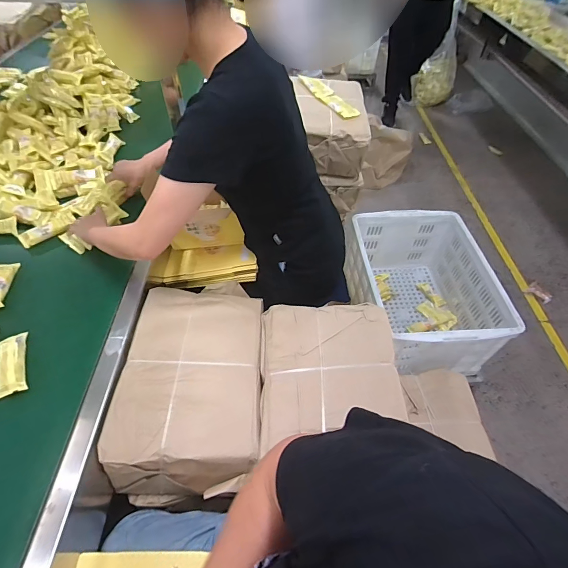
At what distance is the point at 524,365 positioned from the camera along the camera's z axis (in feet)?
4.996

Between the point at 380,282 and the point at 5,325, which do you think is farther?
the point at 380,282

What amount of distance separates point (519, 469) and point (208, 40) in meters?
1.596

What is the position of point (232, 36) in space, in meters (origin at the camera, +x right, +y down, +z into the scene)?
(-0.084, -0.403, 0.567)

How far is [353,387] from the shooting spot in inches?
26.73

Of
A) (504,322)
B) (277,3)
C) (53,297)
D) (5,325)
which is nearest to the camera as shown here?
(5,325)

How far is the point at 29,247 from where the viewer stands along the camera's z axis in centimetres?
85.9

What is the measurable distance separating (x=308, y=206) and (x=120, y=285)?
0.479m

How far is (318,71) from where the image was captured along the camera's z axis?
5.210 ft

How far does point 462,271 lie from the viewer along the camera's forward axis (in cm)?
132.2

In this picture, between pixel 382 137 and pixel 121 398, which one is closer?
pixel 121 398

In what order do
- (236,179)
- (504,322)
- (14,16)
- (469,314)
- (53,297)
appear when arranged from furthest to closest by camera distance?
(14,16), (469,314), (504,322), (53,297), (236,179)

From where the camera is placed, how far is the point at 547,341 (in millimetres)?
1608

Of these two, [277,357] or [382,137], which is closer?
[277,357]

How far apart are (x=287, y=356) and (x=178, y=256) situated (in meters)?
0.442

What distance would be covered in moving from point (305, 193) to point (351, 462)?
0.628 meters

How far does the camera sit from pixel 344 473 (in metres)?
0.274

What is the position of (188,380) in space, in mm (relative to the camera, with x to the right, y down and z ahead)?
(-185, 186, 674)

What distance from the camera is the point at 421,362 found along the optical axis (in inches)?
48.26

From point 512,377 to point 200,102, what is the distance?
5.226 feet

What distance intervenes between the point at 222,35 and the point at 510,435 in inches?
61.21

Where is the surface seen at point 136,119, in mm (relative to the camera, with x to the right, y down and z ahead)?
(-555, -620, 1311)

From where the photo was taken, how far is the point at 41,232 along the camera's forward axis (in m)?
0.876
